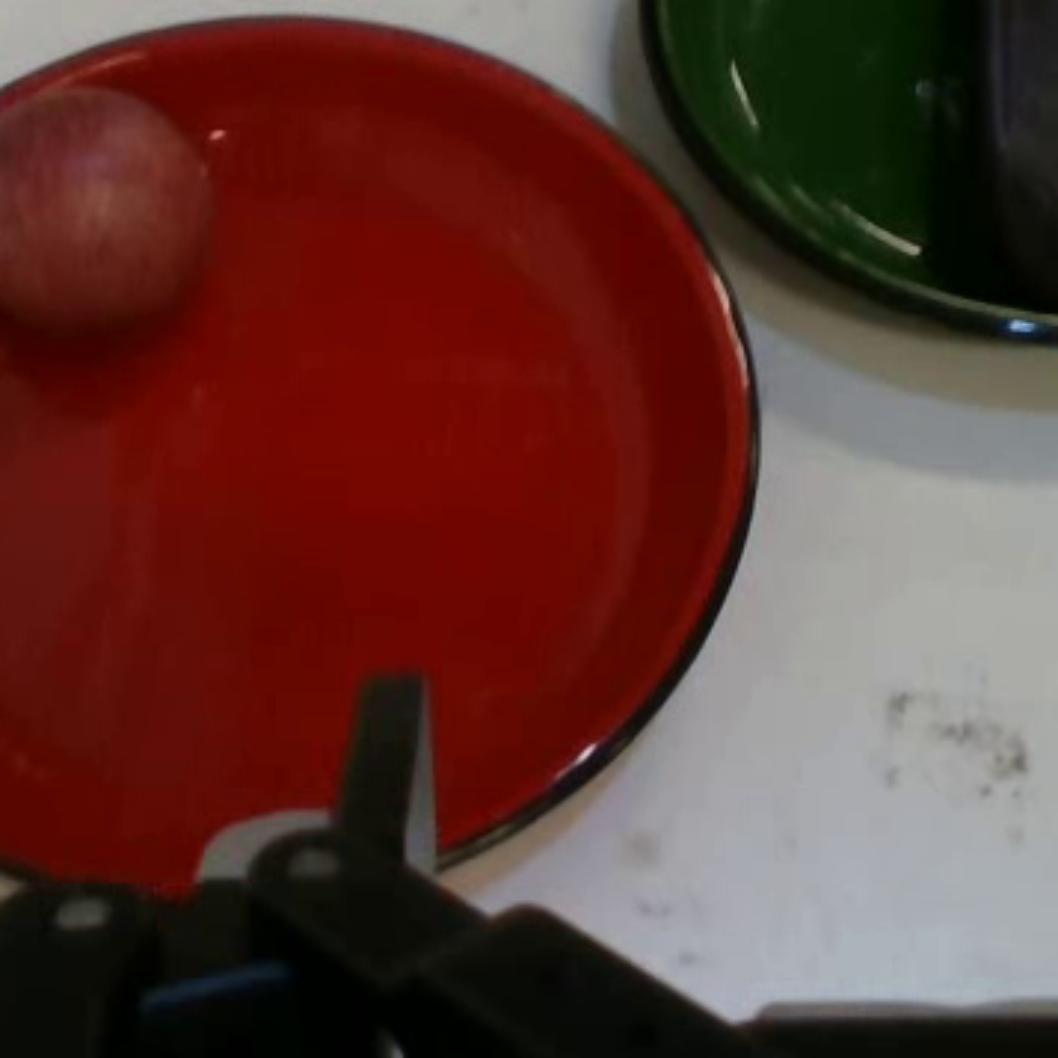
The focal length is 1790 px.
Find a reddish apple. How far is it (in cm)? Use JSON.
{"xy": [78, 208], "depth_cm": 45.0}
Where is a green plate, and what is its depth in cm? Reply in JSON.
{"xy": [819, 28], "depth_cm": 53.8}
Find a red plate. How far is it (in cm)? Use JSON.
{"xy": [431, 529], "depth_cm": 45.8}
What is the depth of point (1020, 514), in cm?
46.2
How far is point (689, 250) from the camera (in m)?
0.46
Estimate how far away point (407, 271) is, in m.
0.50
